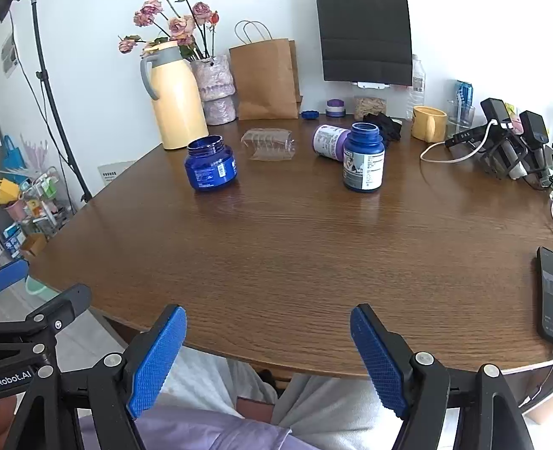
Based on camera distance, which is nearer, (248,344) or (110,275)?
(248,344)

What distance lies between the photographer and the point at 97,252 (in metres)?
0.346

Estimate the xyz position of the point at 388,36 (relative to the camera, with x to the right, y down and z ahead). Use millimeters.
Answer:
(298, -505, 507)

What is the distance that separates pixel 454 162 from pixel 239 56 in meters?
0.691

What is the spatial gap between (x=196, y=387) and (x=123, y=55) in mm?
1201

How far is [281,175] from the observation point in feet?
1.513

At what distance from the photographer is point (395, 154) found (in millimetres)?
501

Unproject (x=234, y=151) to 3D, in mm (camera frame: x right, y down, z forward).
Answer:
(-97, -172, 586)

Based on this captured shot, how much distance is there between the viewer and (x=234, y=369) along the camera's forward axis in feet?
1.196

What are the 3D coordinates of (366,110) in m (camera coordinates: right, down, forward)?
(0.262, -0.336, 0.674)

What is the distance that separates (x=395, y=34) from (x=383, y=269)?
63.5 cm

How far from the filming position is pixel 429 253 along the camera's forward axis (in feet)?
0.899

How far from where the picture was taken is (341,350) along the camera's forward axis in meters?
0.200

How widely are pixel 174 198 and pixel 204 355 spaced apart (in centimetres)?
27.6

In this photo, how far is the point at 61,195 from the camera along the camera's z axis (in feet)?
4.703

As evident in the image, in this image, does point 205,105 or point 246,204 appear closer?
point 246,204

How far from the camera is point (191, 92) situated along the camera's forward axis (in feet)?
2.012

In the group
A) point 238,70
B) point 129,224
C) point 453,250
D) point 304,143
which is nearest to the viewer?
point 453,250

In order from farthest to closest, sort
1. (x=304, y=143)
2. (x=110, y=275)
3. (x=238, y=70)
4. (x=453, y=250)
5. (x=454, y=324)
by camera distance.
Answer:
(x=238, y=70) > (x=304, y=143) > (x=110, y=275) > (x=453, y=250) > (x=454, y=324)

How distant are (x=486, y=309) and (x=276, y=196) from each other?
0.333 meters

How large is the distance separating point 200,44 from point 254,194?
600mm

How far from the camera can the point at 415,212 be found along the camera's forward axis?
33.9 centimetres
